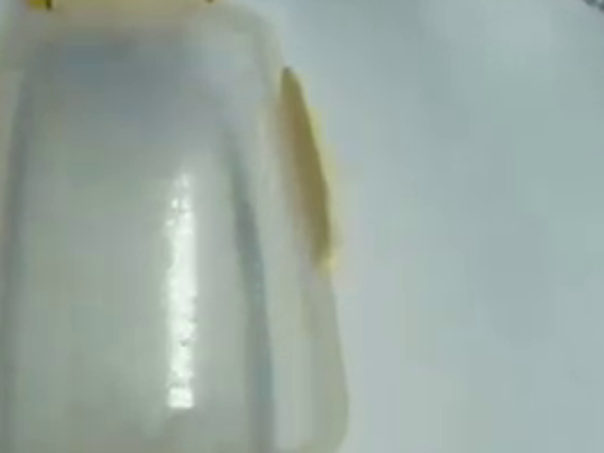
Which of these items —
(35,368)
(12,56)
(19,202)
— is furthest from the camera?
(12,56)

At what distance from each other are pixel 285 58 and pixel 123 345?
18.9 cm

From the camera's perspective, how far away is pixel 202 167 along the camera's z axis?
0.220 metres

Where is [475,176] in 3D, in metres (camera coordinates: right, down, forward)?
(0.109, -0.031, 0.291)

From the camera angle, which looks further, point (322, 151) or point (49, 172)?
point (322, 151)

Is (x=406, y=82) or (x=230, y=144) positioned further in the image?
(x=406, y=82)

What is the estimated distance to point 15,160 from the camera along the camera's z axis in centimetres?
19.2

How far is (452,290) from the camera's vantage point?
0.808 feet

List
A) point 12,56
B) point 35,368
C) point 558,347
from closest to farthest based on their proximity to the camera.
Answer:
point 35,368, point 12,56, point 558,347

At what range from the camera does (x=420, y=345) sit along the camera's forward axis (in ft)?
0.740

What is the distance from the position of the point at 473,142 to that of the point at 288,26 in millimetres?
138

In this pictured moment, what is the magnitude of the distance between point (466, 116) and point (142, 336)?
25.0cm

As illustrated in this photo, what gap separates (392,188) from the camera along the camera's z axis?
262mm

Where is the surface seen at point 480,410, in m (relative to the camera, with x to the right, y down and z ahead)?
(0.094, 0.086, 0.223)

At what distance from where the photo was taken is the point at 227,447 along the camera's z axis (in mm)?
174

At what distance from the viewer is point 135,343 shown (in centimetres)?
18.0

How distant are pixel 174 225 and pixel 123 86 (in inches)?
3.30

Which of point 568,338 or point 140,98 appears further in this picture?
point 568,338

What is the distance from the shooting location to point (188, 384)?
0.588 feet

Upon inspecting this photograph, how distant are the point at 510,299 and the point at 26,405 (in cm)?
24.7

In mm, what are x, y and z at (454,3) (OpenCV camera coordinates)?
(148, -194, 394)

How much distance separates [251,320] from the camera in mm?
200

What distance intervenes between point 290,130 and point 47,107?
0.392ft
